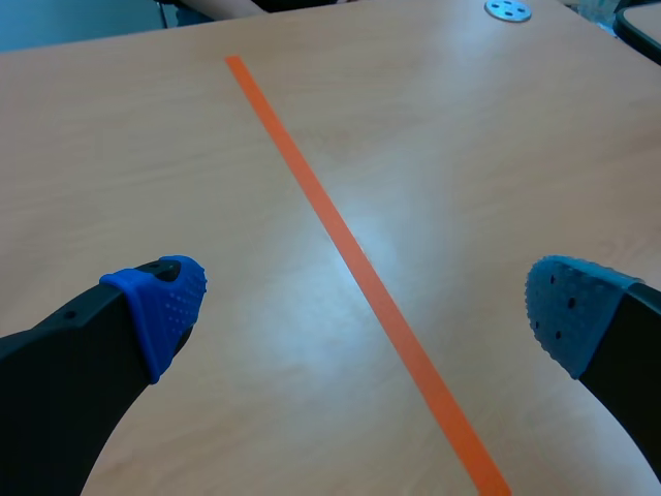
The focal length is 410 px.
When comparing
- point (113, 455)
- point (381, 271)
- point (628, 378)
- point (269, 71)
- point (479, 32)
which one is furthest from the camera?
point (479, 32)

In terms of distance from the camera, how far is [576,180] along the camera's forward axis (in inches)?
16.42

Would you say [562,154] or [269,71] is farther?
[269,71]

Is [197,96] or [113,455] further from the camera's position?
[197,96]

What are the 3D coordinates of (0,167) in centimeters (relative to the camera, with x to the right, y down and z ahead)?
(-30.8, -8.1, 37.2)

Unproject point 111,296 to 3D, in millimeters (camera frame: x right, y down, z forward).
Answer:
(-45, 8, 81)

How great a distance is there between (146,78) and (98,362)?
468mm

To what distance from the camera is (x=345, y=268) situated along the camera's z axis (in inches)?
13.43

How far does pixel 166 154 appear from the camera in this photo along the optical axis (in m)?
0.395

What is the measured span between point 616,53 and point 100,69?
66.5cm

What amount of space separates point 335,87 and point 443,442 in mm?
384

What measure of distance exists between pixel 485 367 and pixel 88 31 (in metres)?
0.984

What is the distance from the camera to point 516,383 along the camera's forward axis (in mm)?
298

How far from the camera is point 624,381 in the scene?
0.269ft

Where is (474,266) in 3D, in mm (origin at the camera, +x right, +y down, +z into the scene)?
(122, 9, 352)

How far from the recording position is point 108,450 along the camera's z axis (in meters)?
0.257

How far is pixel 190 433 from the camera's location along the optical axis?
26.5 centimetres

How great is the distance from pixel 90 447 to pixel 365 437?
0.737 ft

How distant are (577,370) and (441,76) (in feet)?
1.568

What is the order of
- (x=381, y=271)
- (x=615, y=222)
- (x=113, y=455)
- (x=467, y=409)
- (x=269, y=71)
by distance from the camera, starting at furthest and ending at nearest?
(x=269, y=71)
(x=615, y=222)
(x=381, y=271)
(x=467, y=409)
(x=113, y=455)

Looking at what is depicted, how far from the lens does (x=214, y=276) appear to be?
1.077 ft

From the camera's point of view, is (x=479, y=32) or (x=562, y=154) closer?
(x=562, y=154)

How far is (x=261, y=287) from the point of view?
0.326m
